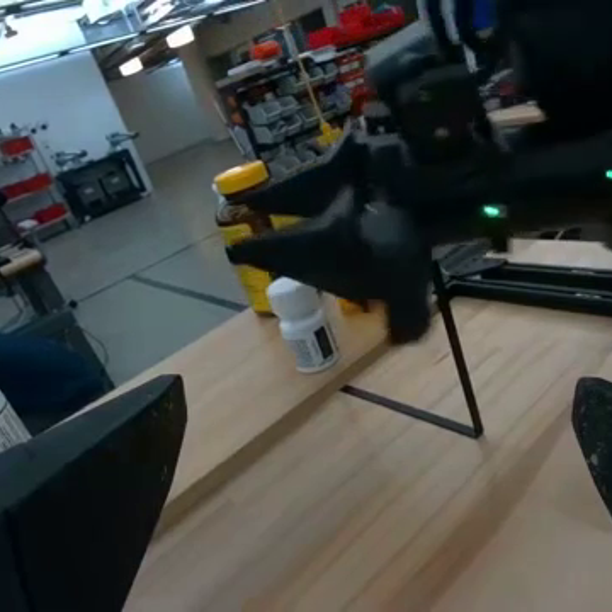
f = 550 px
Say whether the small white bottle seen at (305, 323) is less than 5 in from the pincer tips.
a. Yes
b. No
b.
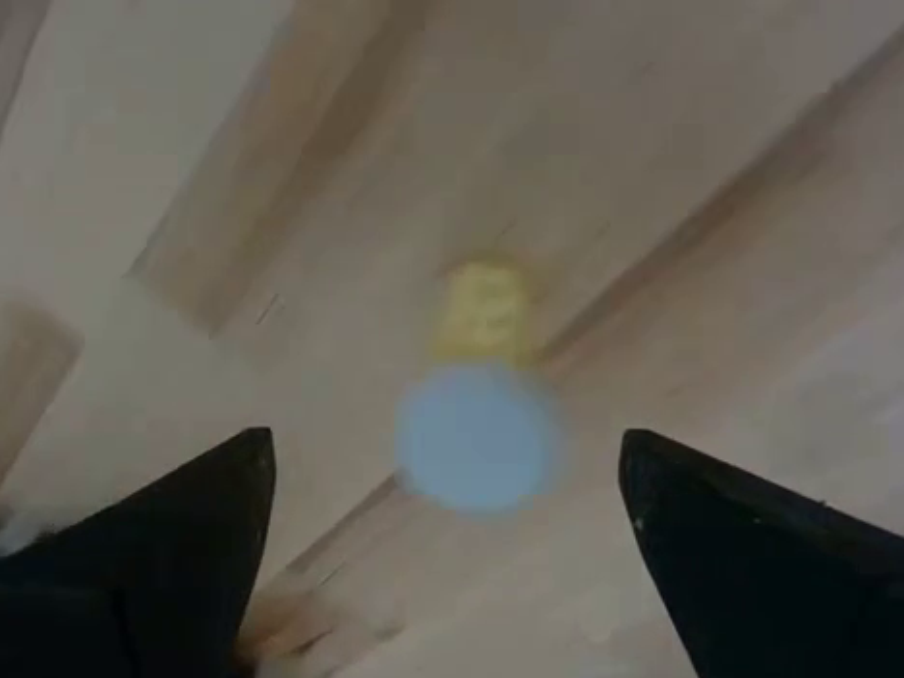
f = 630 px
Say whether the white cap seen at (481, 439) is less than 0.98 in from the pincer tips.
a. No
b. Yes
b.
